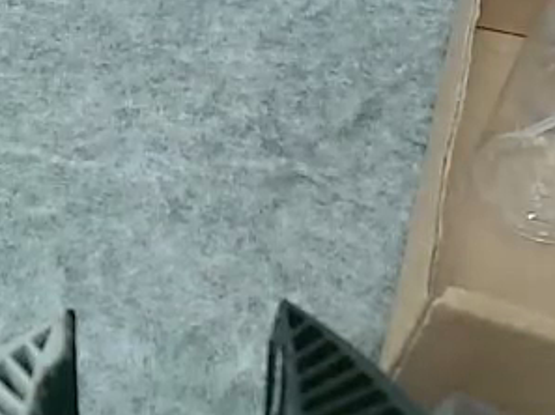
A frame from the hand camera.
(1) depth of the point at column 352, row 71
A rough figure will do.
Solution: 30 centimeters
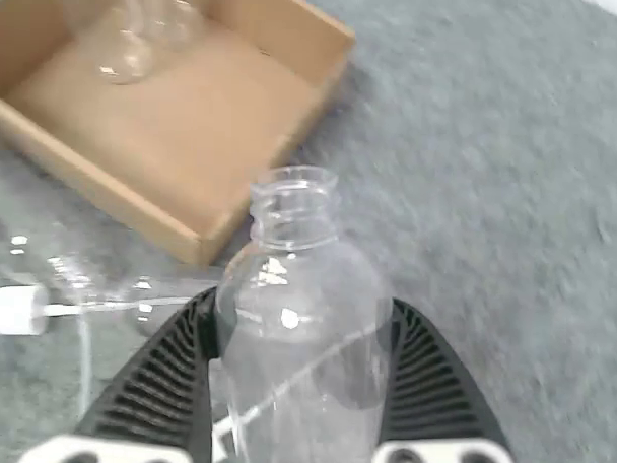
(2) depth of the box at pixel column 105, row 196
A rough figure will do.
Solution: 24 centimeters
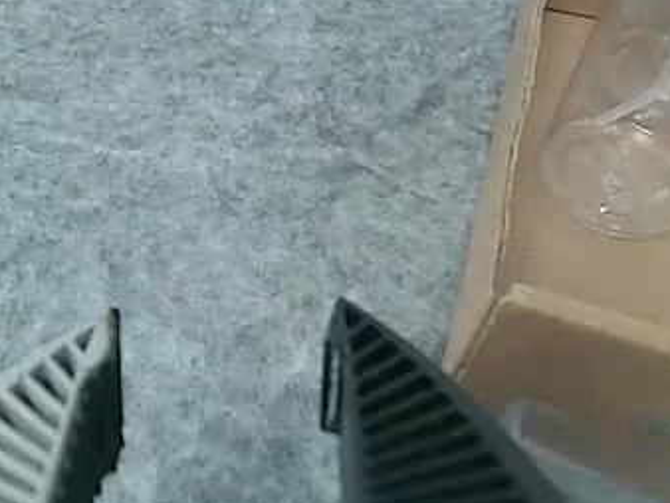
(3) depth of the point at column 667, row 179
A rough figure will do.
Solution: 28 centimeters
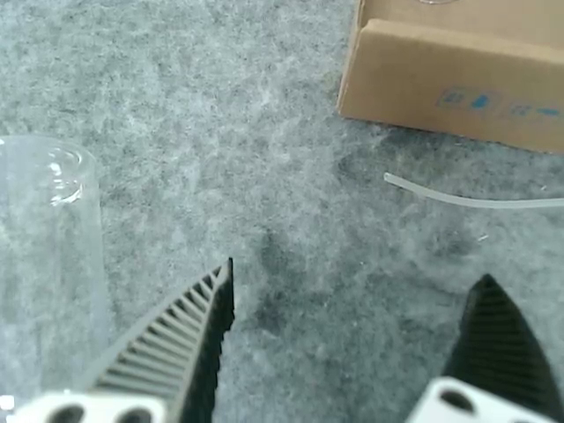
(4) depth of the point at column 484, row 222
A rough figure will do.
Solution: 14 centimeters
